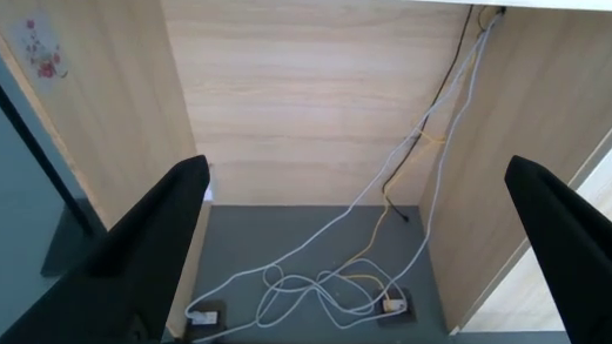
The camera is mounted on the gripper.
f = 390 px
Question: What's the 3D distance point (506, 137) to point (226, 150)?
Answer: roughly 75.1 cm

Question: How far from point (209, 264) is point (490, 343)?
Answer: roughly 84.9 cm

Question: How far is point (128, 55) located from point (239, 86)?
Answer: roughly 32.7 cm

Question: Could you estimate how far point (128, 55) is from the camera?
Answer: roughly 72.8 cm

Question: Work out how far point (209, 264) is from the camera's viewpoint.
Answer: roughly 122.0 cm

